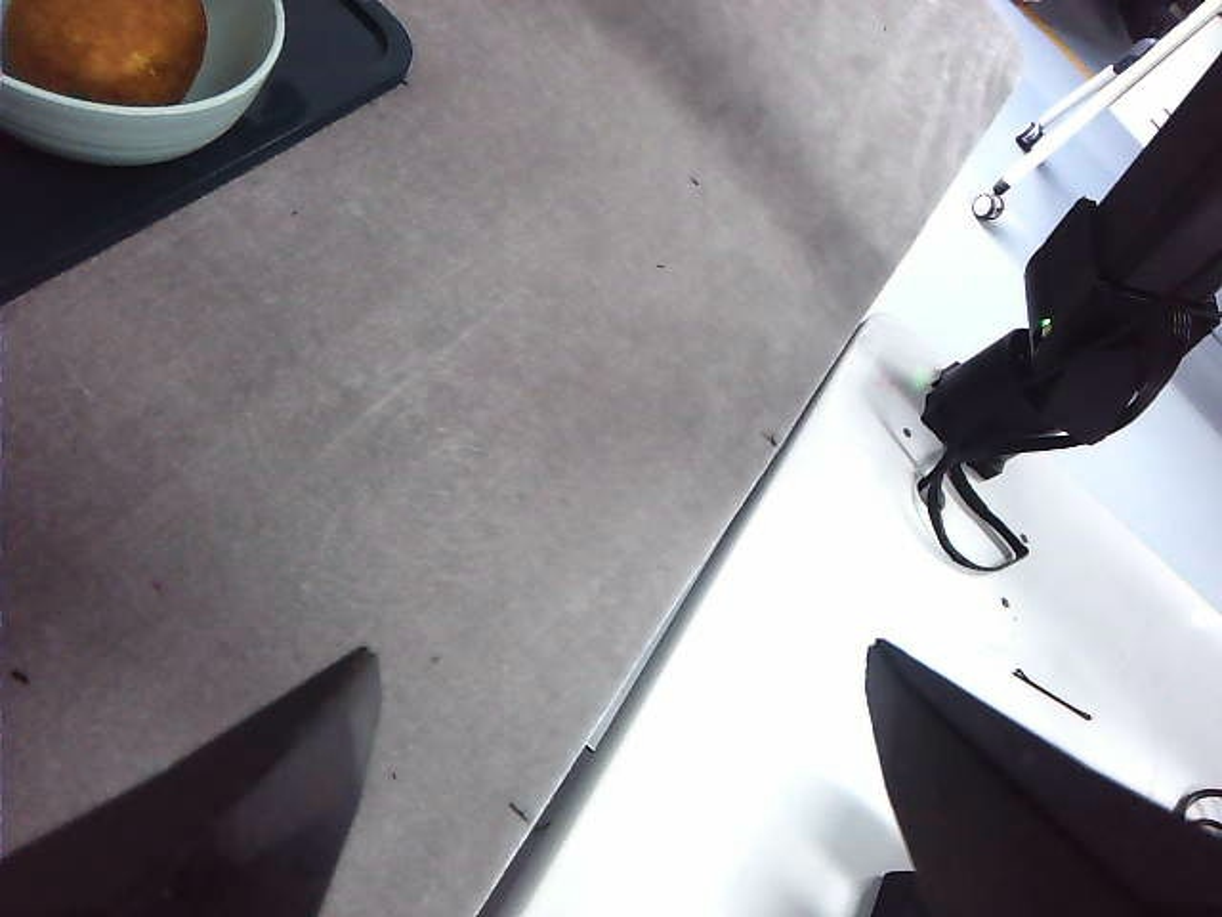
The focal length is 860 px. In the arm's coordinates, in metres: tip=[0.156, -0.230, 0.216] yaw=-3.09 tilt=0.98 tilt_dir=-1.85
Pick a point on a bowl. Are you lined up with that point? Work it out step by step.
Bowl: at (174, 123)
Spot straight below the gripper: (360, 846)
Gap right in the picture ~ -0.106 m
Gap up in the picture ~ 0.214 m
Picture right, in the arm's axes = (cos(yaw), sin(yaw)) = (cos(-3.09), sin(-3.09)) = (-0.999, -0.052)
Picture up, in the arm's axes = (-sin(yaw), cos(yaw)) = (0.052, -0.999)
Move = gap right * picture right + gap up * picture up = -0.106 * (-0.999, -0.052) + 0.214 * (0.052, -0.999) = (0.117, -0.208) m
New position = tip + move = (0.156, -0.230) + (0.117, -0.208) = (0.273, -0.438) m
Length of the move = sqrt(0.117**2 + (-0.208)**2) = 0.239 m
Lined up (within 0.02 m)? 0.239 >= 0.02, so no
